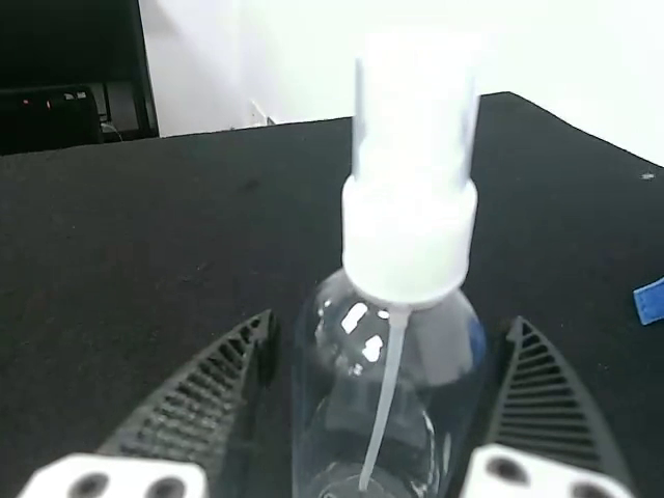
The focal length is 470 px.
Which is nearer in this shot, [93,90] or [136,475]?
[136,475]

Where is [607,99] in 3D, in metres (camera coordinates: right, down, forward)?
(0.282, -0.146, 0.474)

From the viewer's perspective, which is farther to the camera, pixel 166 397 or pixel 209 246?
pixel 209 246

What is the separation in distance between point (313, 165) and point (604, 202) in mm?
201

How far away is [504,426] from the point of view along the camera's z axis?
87 mm

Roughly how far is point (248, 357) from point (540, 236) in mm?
240

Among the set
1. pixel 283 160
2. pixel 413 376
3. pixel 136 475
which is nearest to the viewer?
pixel 136 475

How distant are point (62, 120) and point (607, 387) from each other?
1.459 meters

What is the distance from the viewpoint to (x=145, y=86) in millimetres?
1335

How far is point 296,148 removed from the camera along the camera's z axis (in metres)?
0.366

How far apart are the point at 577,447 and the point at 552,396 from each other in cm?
1.3

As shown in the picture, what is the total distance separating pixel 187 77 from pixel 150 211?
118.1 centimetres

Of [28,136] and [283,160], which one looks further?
[28,136]

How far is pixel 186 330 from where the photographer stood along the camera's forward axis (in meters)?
0.219

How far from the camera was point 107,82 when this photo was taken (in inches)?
51.00

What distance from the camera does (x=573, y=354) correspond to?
0.713 ft

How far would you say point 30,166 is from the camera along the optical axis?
0.336 m

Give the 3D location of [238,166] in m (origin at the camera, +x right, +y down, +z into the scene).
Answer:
(-0.063, -0.056, 0.340)

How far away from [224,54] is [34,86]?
0.505 m

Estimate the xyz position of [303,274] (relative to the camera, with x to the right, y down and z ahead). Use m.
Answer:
(-0.012, 0.016, 0.253)

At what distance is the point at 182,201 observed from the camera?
0.988ft

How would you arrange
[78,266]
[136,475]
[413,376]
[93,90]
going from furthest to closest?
[93,90] → [78,266] → [413,376] → [136,475]

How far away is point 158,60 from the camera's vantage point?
4.269ft
